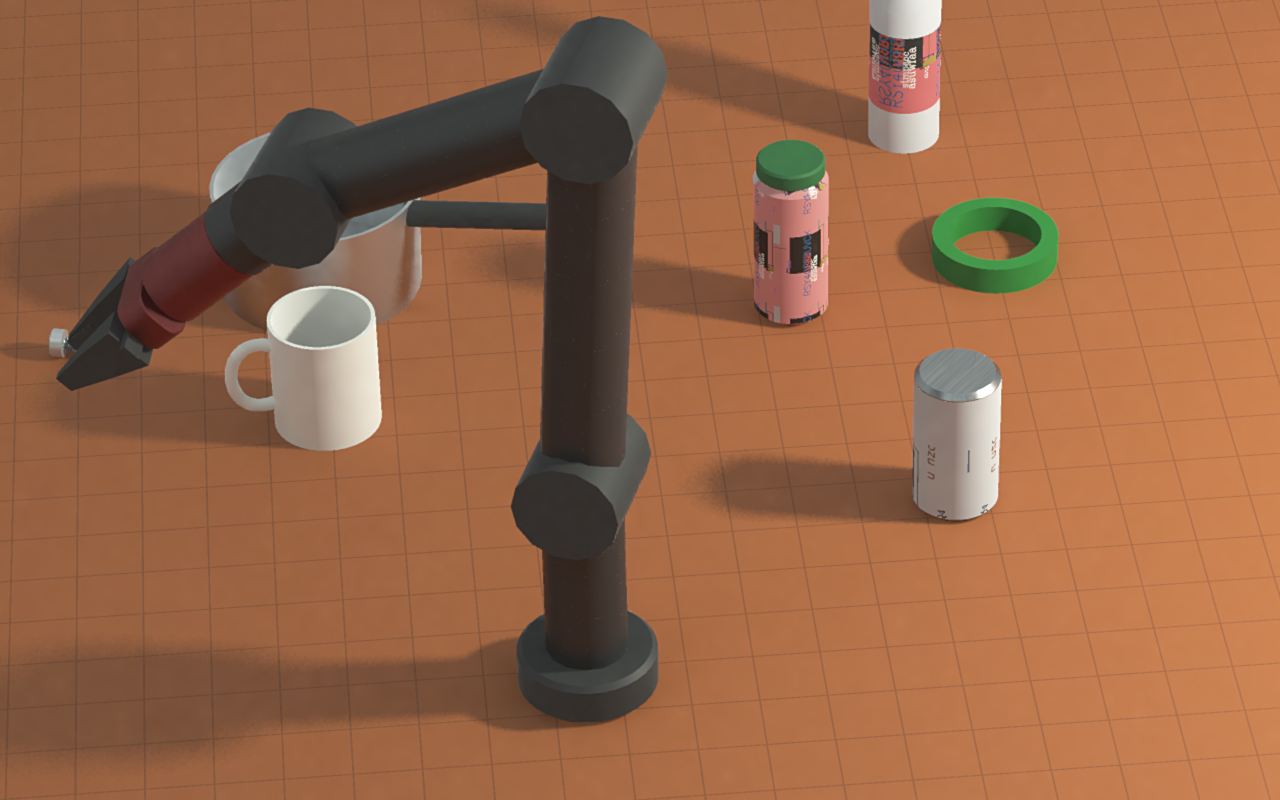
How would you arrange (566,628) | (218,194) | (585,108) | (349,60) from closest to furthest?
1. (585,108)
2. (566,628)
3. (218,194)
4. (349,60)

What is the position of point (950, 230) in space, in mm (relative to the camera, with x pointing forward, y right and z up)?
(4073, 255, 139)

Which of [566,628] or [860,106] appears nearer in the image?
[566,628]

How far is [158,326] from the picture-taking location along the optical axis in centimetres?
353.2

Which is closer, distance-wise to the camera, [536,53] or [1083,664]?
[1083,664]

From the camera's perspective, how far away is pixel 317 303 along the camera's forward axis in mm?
3898

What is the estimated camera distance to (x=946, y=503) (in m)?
3.782

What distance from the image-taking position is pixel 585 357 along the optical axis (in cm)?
343.8

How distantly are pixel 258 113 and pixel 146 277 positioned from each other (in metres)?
0.752

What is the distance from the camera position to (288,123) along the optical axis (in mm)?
3489

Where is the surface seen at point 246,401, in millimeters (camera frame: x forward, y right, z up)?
(3884, -308, -1)

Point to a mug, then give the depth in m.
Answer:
(318, 368), 3.836 m

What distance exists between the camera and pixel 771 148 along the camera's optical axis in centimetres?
394.6

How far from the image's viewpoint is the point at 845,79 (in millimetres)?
4292

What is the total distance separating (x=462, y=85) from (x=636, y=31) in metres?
0.963

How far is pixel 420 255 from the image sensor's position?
405.0 cm

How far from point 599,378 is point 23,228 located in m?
0.850

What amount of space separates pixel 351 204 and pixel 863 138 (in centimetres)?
87.6
